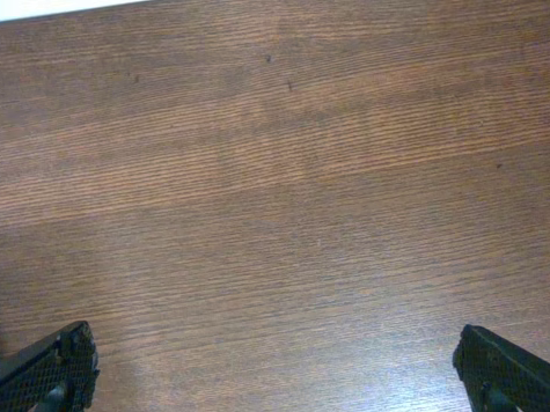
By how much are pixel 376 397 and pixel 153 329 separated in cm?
16.4

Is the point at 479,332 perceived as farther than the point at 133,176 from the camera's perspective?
No

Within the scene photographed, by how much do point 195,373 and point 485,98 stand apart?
0.288 m

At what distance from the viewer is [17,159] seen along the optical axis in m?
0.267

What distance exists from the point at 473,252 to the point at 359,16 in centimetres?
19.1

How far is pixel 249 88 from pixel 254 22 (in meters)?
0.050

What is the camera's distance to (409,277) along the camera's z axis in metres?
0.267

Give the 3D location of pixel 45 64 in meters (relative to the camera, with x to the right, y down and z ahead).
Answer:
(-0.167, -0.103, 0.271)

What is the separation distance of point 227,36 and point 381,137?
0.134 meters

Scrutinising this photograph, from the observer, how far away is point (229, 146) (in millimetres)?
270

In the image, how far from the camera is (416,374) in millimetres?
263

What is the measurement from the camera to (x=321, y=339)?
0.264 meters

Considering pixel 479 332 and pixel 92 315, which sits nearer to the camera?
pixel 479 332

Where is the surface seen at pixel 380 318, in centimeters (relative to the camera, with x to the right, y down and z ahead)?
(7.4, 8.0, 26.5)

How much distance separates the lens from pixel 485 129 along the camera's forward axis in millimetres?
273

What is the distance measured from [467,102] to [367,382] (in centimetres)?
21.4

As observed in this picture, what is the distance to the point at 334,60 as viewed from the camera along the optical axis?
27.4 cm

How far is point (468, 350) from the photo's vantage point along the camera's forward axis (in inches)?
3.55

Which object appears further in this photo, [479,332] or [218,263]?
[218,263]

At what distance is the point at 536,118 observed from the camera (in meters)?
0.273

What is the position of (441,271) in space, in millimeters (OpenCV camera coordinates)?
(119, 47, 267)
